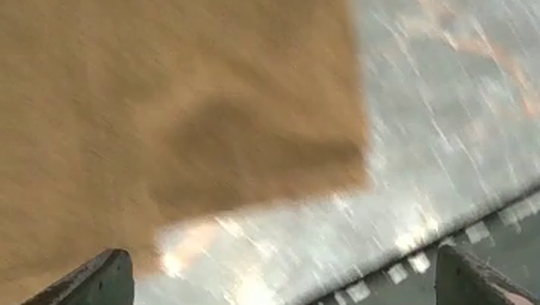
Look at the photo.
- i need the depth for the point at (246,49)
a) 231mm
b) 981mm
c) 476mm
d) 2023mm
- a
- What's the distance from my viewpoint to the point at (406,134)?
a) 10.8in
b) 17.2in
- a
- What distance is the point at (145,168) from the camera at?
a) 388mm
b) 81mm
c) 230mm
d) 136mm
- c
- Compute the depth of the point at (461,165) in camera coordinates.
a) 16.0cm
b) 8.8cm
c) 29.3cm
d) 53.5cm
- c
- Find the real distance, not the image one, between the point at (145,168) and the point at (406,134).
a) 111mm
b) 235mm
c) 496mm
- a
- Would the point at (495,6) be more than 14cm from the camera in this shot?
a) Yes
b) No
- a
